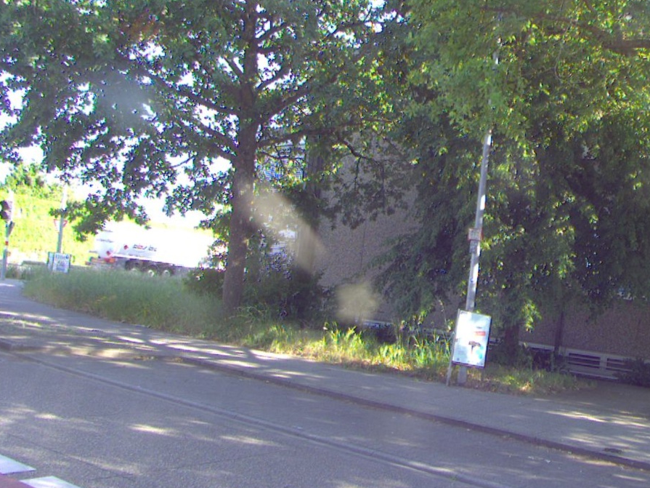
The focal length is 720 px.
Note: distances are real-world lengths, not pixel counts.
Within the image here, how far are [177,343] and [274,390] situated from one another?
4282 mm

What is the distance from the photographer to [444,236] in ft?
49.0

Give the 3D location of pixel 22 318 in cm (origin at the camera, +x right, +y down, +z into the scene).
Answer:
(-624, 155, 1621)

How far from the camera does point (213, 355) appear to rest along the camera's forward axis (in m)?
12.9

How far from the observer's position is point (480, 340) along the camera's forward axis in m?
11.9

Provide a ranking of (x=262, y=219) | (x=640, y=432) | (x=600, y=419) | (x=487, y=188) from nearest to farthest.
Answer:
(x=640, y=432) → (x=600, y=419) → (x=487, y=188) → (x=262, y=219)

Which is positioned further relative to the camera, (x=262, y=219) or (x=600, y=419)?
(x=262, y=219)

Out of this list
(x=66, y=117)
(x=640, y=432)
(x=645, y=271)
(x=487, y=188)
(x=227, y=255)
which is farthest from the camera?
(x=227, y=255)

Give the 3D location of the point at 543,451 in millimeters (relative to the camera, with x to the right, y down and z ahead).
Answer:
(2506, 2293, 7844)

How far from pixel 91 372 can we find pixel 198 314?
232 inches

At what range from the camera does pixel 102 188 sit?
63.1ft

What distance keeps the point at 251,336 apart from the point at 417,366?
379cm

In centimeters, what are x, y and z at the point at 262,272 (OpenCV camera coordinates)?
(-153, 72, 1896)

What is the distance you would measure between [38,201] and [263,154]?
58.4 metres

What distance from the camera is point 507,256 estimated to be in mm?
13836

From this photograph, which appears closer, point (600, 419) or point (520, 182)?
point (600, 419)

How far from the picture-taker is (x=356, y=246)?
24971mm

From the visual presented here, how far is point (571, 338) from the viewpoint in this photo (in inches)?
770

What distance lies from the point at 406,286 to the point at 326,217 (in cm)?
775

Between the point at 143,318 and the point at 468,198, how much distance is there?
26.4 feet

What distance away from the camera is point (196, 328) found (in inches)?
641

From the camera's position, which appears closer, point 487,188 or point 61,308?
point 487,188

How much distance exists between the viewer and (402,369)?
12.8 m
